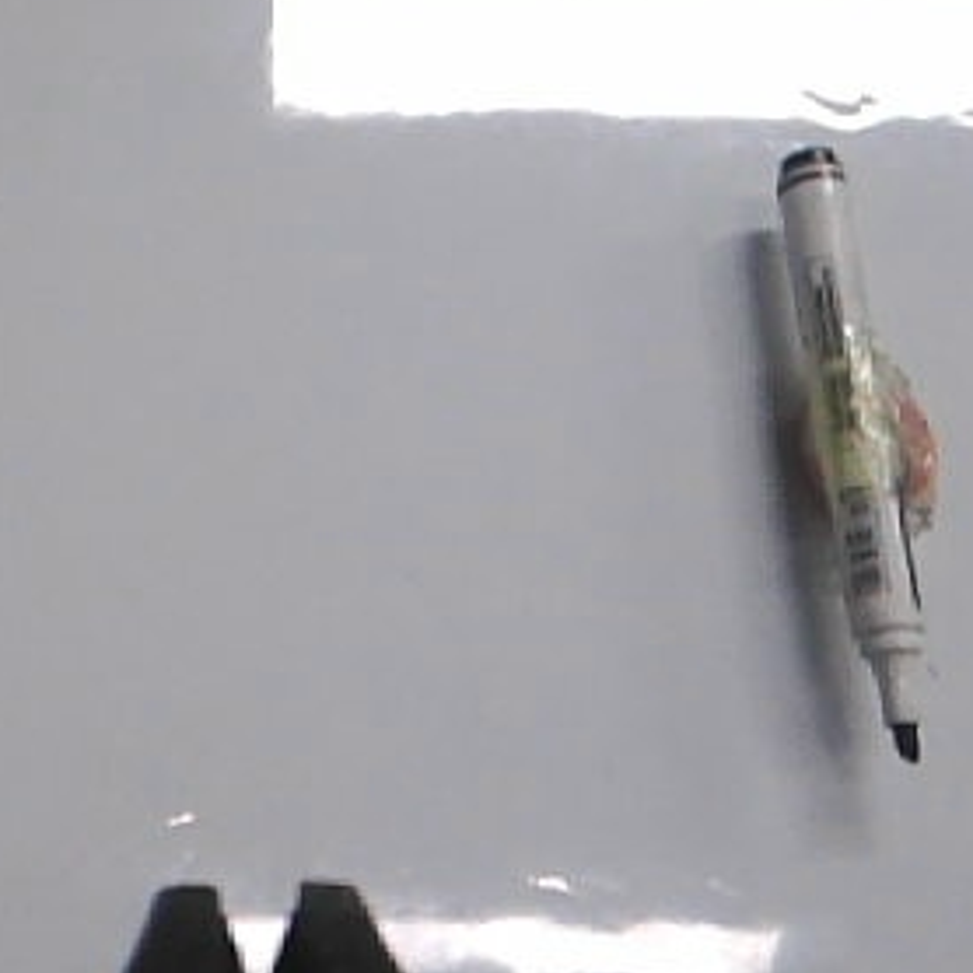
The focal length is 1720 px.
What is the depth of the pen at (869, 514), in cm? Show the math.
Real size ≈ 13.9 cm
Endpoints: (809, 148), (911, 762)
Size in pixels = √((911 - 809)² + (762 - 148)²) = 622 px
Depth = focal length × real size / size in pixels = 1720 × 13.9 / 622 = 38.4 cm
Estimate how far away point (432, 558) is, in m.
0.377
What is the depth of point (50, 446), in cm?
37.7
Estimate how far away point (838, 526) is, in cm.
36.9
